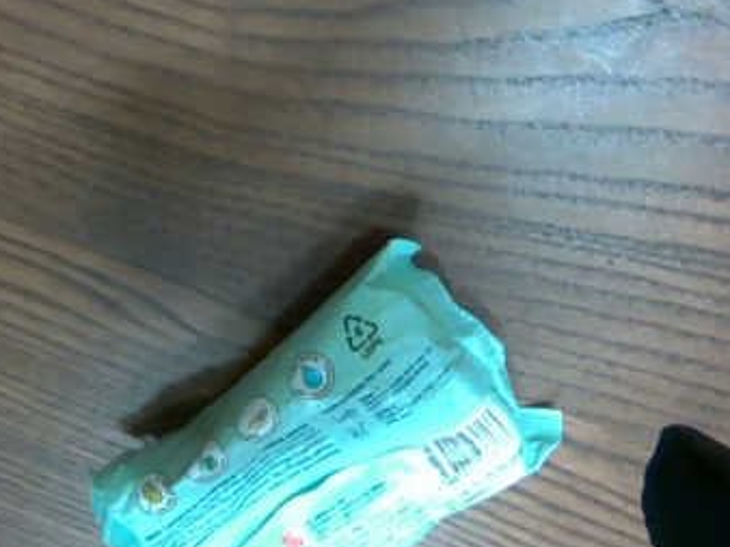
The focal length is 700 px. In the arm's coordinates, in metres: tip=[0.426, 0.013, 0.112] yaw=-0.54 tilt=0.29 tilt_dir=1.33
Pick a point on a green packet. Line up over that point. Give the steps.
Green packet: pixel (370, 433)
Spot straight below the gripper: (337, 252)
Offset right in the image ≈ 0.011 m
Offset up in the image ≈ -0.046 m
Image right, in the arm's axes = (cos(yaw), sin(yaw)) = (cos(-0.54), sin(-0.54)) = (0.858, -0.514)
Image up, in the arm's axes = (-sin(yaw), cos(yaw)) = (0.514, 0.858)
Move = offset right × image right + offset up × image up = 0.011 × (0.858, -0.514) + (-0.046) × (0.514, 0.858) = (-0.014, -0.045) m
New position = tip + move = (0.426, 0.013) + (-0.014, -0.045) = (0.412, -0.032) m
Length of the move = √((-0.014)² + (-0.045)²) = 0.047 m
Lined up already (within 0.02 m)? 0.047 ≥ 0.02, so no
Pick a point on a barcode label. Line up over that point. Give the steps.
Barcode label: pixel (480, 446)
Spot straight below the gripper: (337, 252)
Offset right in the image ≈ 0.042 m
Offset up in the image ≈ -0.051 m
Image right, in the arm's axes = (cos(yaw), sin(yaw)) = (cos(-0.54), sin(-0.54)) = (0.858, -0.514)
Image up, in the arm's axes = (-sin(yaw), cos(yaw)) = (0.514, 0.858)
Move = offset right × image right + offset up × image up = 0.042 × (0.858, -0.514) + (-0.051) × (0.514, 0.858) = (0.010, -0.065) m
New position = tip + move = (0.426, 0.013) + (0.010, -0.065) = (0.436, -0.052) m
Length of the move = √(0.010² + (-0.065)²) = 0.066 m
Lined up already (within 0.02 m)? 0.066 ≥ 0.02, so no
